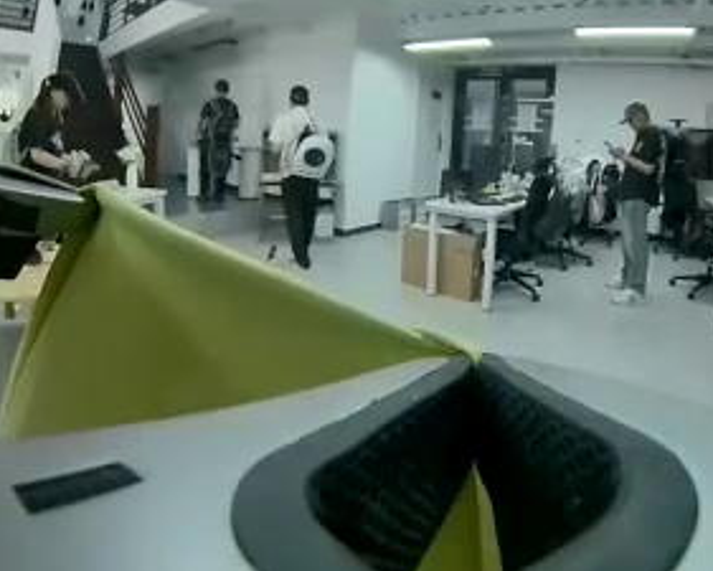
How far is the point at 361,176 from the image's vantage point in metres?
4.737

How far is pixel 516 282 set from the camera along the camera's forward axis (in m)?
2.987

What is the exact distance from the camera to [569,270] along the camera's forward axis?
10.992ft

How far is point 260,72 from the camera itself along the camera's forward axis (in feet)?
16.189

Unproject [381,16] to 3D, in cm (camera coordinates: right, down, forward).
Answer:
(13.4, -329.6, 407.0)

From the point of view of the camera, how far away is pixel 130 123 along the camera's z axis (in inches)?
231.13

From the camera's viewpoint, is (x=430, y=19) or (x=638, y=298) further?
(x=430, y=19)

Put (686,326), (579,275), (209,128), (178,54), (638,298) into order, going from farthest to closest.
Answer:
(178,54)
(209,128)
(579,275)
(638,298)
(686,326)

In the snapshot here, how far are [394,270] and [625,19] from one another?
3450mm

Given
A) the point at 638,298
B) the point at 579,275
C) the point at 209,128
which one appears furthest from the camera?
the point at 209,128

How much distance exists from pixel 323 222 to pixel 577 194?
2745mm

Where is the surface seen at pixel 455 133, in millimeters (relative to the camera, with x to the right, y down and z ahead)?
(1296, -2068, 4862)

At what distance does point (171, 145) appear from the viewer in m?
6.352

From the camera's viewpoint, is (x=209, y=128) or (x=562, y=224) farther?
(x=209, y=128)

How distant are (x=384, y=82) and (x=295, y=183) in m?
2.143

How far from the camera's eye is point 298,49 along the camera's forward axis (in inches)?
177.17

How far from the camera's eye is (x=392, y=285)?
10.652 ft

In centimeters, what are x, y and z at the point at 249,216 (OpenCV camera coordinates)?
(-131.6, -79.1, 481.8)

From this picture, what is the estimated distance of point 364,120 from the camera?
448.3 centimetres

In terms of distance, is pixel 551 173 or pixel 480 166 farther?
pixel 480 166

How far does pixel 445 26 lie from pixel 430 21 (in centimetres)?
24.3

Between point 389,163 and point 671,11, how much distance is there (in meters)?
3.909

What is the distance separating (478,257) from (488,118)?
2750 millimetres
